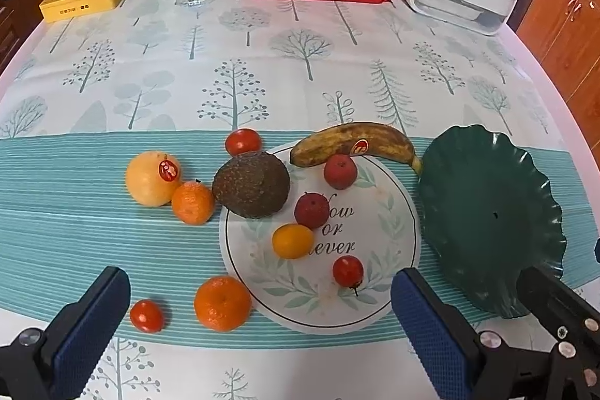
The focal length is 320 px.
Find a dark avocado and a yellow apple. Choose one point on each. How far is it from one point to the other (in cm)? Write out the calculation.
Dark avocado: pixel (252, 185), depth ≈ 26.2 cm
Yellow apple: pixel (151, 177), depth ≈ 27.7 cm
Difference in the image plane ≈ 9.2 cm
Depth difference = 27.7 - 26.2 = 1.5 cm
Distance = √(difference in the image plane² + depth difference²) = √(9.2² + 1.5²) = 9.3 cm
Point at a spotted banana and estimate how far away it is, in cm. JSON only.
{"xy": [355, 141], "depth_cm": 32.0}
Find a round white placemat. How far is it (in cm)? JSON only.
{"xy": [368, 291], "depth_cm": 27.1}
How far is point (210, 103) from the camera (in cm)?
38.2
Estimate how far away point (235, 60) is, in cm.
42.4
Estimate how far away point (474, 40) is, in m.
0.50
